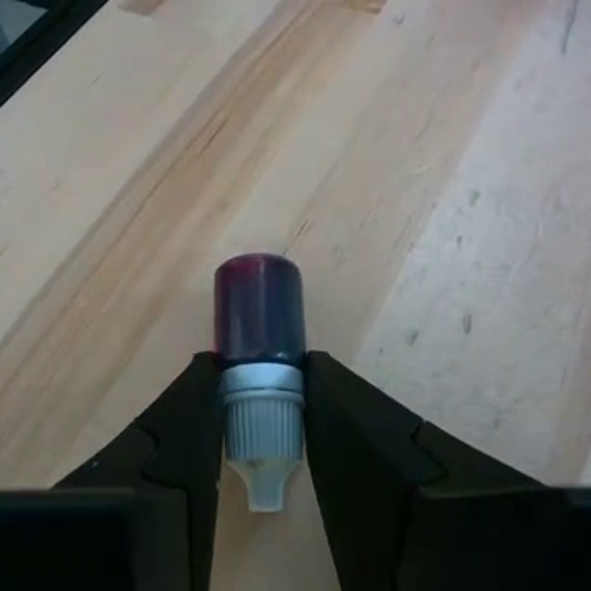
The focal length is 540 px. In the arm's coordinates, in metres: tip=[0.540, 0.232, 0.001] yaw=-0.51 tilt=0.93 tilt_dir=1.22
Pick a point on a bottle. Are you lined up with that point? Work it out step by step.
Bottle: at (260, 355)
Spot straight below the gripper: (272, 383)
Offset right in the picture ≈ -0.001 m
Offset up in the picture ≈ 0.002 m
Picture right, in the arm's axes = (cos(yaw), sin(yaw)) = (cos(-0.51), sin(-0.51)) = (0.873, -0.488)
Picture up, in the arm's axes = (-sin(yaw), cos(yaw)) = (0.488, 0.873)
Move = offset right × picture right + offset up × picture up = -0.001 × (0.873, -0.488) + 0.002 × (0.488, 0.873) = (0.000, 0.002) m
New position = tip + move = (0.540, 0.232) + (0.000, 0.002) = (0.540, 0.234) m
Distance to move = √(0.000² + 0.002²) = 0.002 m
Lined up (within 0.02 m)? 0.002 < 0.02, so yes
